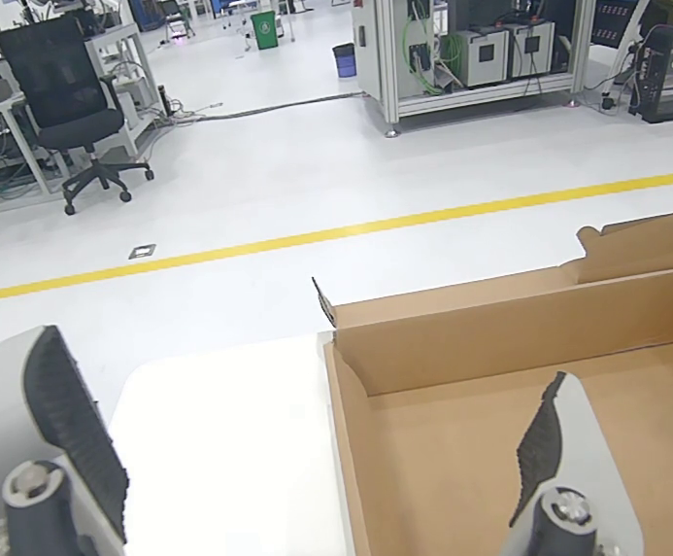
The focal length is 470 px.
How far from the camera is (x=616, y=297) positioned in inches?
15.53

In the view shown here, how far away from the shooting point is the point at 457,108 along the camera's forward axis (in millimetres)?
3415

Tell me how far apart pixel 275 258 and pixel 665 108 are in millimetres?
2480

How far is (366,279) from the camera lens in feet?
6.201

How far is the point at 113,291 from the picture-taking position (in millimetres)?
2086

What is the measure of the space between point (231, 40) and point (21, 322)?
5263mm

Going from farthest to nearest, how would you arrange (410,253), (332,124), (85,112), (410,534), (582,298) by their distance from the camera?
(332,124), (85,112), (410,253), (582,298), (410,534)

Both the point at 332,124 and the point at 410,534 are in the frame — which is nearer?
the point at 410,534

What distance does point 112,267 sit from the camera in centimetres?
227.2

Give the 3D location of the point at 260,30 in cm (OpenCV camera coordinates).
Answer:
(-91.4, -294.2, 590.2)

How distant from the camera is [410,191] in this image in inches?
97.60

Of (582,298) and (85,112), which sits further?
(85,112)

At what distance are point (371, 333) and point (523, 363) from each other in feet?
0.443

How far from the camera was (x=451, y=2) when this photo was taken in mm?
3293

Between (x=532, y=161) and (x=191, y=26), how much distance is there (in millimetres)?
5501

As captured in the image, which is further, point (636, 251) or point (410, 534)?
point (636, 251)

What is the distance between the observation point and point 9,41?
8.899 ft

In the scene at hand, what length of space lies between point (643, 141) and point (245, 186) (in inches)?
85.83

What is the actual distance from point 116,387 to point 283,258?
2.956 feet

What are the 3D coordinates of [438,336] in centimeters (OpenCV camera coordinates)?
(8.5, 4.9, 39.4)

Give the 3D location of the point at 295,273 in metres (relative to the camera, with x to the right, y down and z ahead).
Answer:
(-0.172, -0.017, 1.989)

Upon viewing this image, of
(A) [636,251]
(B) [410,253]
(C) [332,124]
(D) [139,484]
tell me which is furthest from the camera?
(C) [332,124]

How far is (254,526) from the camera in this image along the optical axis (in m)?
0.312
